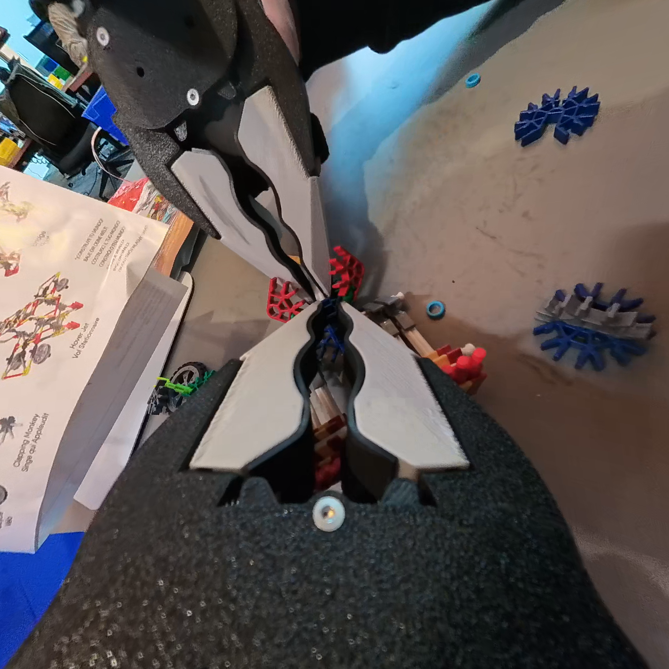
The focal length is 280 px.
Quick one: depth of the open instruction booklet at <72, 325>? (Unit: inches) The estimated depth of the open instruction booklet at <72, 325> from the camera is 5.5in.
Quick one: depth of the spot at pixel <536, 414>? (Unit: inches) The estimated depth of the spot at pixel <536, 414> from the camera is 4.7in.
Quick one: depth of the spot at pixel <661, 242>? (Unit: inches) The estimated depth of the spot at pixel <661, 242> from the camera is 4.7in.
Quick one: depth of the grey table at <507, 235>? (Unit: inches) The estimated depth of the grey table at <507, 235> from the camera is 6.0in.
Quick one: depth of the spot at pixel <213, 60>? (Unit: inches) The estimated depth of the spot at pixel <213, 60> from the camera is 4.7in.
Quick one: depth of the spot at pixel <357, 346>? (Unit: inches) The estimated depth of the spot at pixel <357, 346> from the camera is 4.0in.
